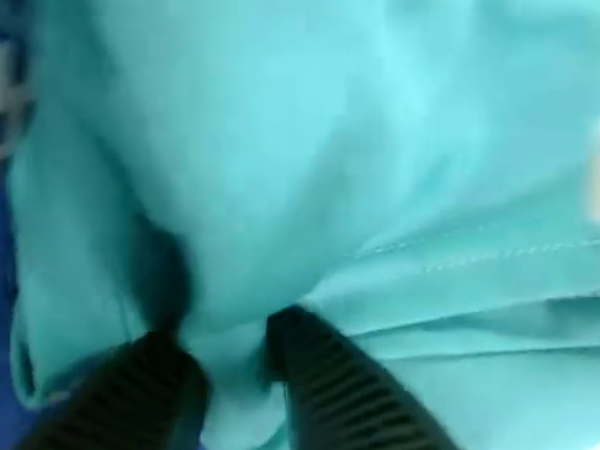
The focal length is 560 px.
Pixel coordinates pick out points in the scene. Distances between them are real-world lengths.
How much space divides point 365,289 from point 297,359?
0.025 m

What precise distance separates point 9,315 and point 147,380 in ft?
0.131

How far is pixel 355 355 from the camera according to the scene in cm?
10.6

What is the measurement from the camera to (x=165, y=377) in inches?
3.99

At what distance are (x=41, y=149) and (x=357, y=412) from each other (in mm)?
70

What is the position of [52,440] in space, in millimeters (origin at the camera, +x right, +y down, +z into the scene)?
(-38, 33, 82)

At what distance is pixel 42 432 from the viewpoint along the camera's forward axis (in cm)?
8.4

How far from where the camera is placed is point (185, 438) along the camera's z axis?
3.85 inches

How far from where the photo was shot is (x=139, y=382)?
0.098 meters

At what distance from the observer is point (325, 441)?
86mm

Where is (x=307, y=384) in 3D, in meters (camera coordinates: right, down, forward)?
(0.001, 0.028, 0.099)

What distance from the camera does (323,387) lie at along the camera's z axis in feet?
0.322

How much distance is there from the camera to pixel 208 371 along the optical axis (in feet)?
0.372

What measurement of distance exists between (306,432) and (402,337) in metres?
0.047

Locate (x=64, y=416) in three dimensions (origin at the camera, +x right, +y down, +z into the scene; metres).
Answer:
(-0.038, 0.031, 0.087)

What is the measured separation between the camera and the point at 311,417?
0.092 metres
